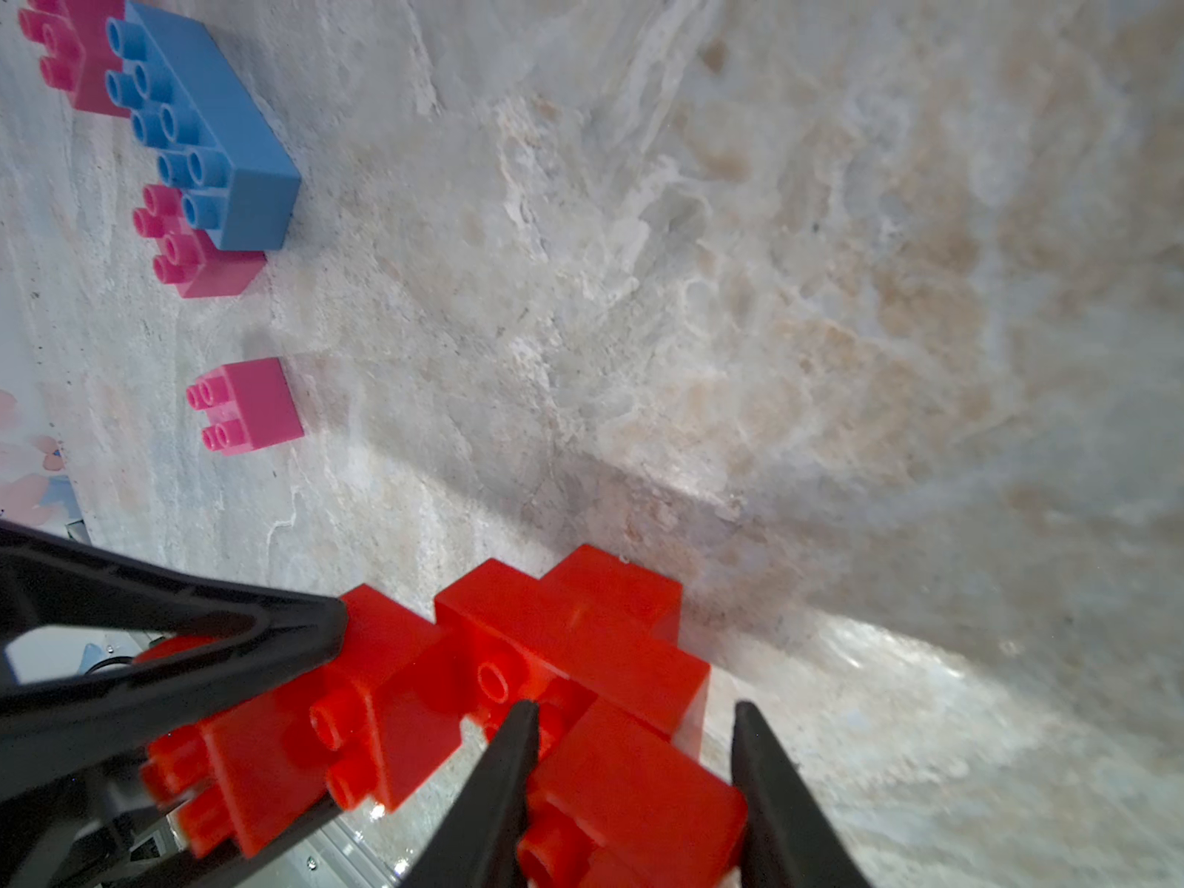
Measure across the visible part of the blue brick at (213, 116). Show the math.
Real size ≈ 3.4 cm
Opposite edges: (158, 153), (248, 95)
Size in the image = √((248 − 158)² + (153 − 95)²) = 107 px
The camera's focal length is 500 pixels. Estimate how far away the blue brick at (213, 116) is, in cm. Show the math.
Distance = focal length × real size / size in the image = 500 × 3.4 / 107 = 15.9 cm
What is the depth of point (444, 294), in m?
0.142
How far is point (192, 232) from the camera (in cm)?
16.9
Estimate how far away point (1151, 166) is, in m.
0.068
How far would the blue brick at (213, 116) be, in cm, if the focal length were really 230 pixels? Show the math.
Distance = focal length × real size / size in the image = 230 × 3.4 / 107 = 7.3 cm
